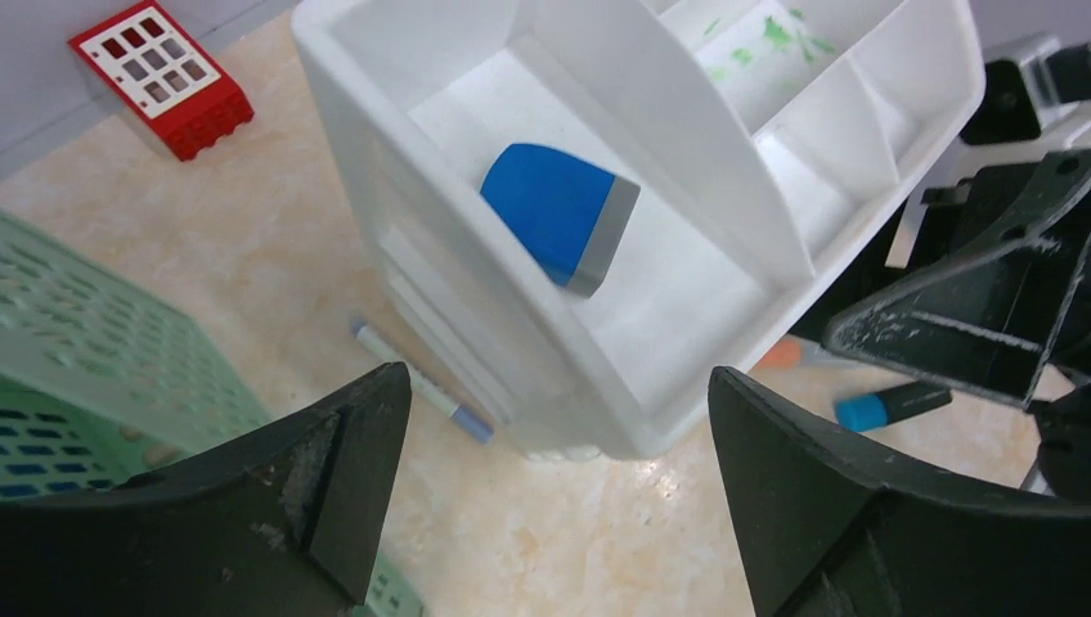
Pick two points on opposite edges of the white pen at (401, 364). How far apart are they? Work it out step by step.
Real size ≈ 12.6 cm
Edge pixels: (353, 325), (491, 439)
Apparent size = sqrt((491 - 353)^2 + (439 - 325)^2) = 179 px
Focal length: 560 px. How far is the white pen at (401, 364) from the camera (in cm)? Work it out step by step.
Distance = focal length * real size / apparent size = 560 * 12.6 / 179 = 39.4 cm
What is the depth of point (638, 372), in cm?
20.8
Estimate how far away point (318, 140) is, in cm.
42.3
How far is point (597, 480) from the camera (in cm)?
39.7
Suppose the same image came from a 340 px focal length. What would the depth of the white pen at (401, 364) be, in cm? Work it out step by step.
Distance = focal length * real size / apparent size = 340 * 12.6 / 179 = 23.9 cm
